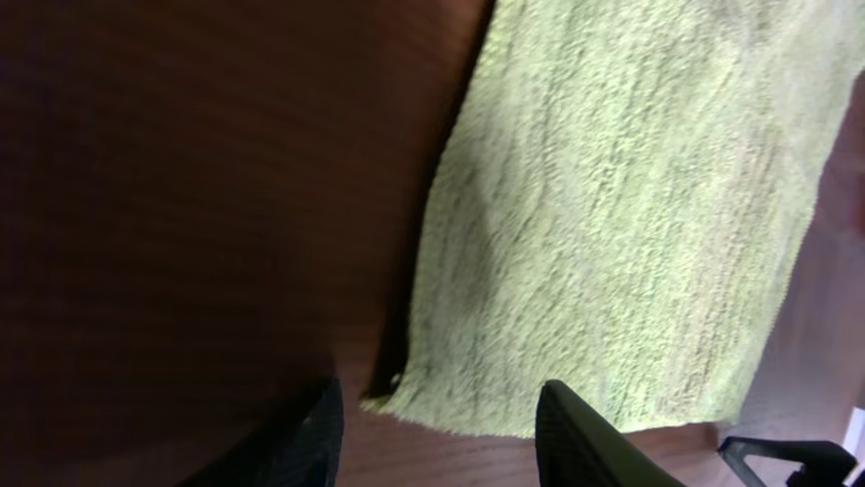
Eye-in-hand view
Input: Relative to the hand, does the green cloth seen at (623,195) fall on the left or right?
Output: right
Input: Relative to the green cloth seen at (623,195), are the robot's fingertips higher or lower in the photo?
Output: lower
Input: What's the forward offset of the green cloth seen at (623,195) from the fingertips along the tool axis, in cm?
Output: 7
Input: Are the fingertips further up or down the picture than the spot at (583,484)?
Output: up
